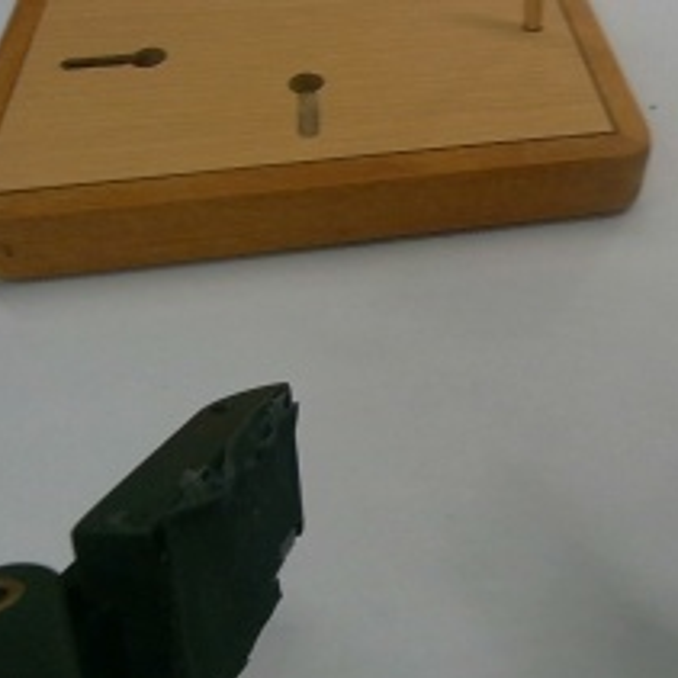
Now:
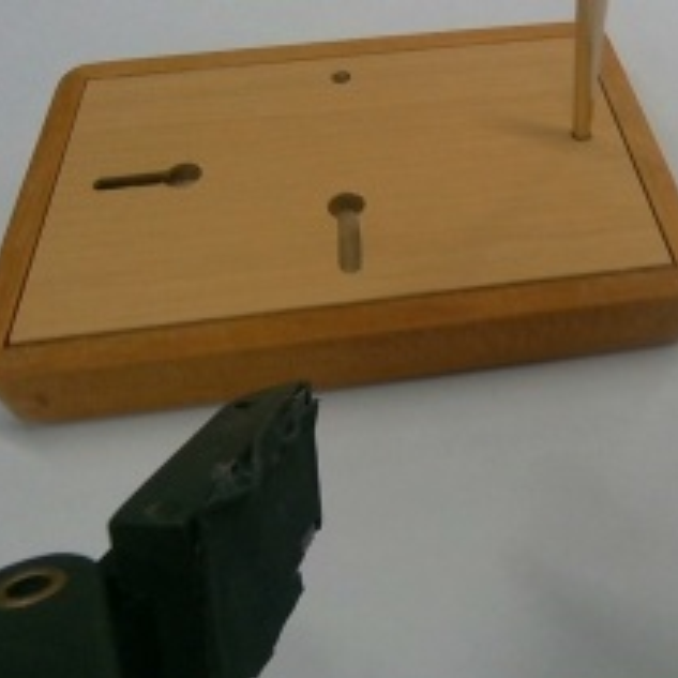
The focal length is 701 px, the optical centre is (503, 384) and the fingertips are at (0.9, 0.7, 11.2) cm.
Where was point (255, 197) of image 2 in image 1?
[218, 75]
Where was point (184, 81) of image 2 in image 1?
out of view
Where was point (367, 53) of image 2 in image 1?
out of view
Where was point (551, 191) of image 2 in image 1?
[501, 72]
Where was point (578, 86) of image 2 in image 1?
out of view
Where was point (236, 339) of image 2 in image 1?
[196, 189]
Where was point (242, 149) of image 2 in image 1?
[207, 36]
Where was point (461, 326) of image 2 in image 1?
[413, 182]
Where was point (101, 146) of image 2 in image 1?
[68, 32]
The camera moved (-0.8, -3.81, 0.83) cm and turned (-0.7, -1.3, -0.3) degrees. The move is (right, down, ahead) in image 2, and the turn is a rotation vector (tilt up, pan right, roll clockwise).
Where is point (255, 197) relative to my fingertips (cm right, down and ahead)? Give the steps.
Match in image 1: (218, 75)
Lens distortion: small
Without the rotation = (218, 75) rotated by (0.7, 1.3, 0.3) degrees = (237, 66)
Parallax in y = 66 - 197 = -131 px
Pixels from centre = 66 - 384 = -318 px
Depth = (focal length * move down - pixels from centre * move ahead) / parallax = (701 * (-3.81) - (-318) * 0.83) / (-131) = (-2670.81 - (-263.94)) / (-131) = -2406.87 / (-131) = 18.4 cm
Right of the camera = (x - centre x) * depth / focal length = (255 - 503) * 18.4 / 701 = -6.5 cm
Down from the camera = (y - centre y) * depth / focal length = (197 - 384) * 18.4 / 701 = -4.9 cm
From the fingertips = (right, down, depth) - fingertips = (-6.5, -4.9, 18.4) - (0.9, 0.7, 11.2) = (-7.4, -5.6, 7.2) cm
Between the fingers? no
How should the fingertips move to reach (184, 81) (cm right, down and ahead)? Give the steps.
Match in image 1: out of view, so can't triangulate
Depth by eye ≈ 20.9 cm
Right of the camera = (x - centre x) * depth / focal length = (184 - 503) * 20.9 / 701 = -9.5 cm
Down from the camera = (y - centre y) * depth / focal length = (81 - 384) * 20.9 / 701 = -9.0 cm
From the fingertips = (right, down, depth) - fingertips = (-9.5, -9.0, 20.9) - (0.9, 0.7, 11.2) = (-10.4, -9.7, 9.7) cm
Between the fingers? no
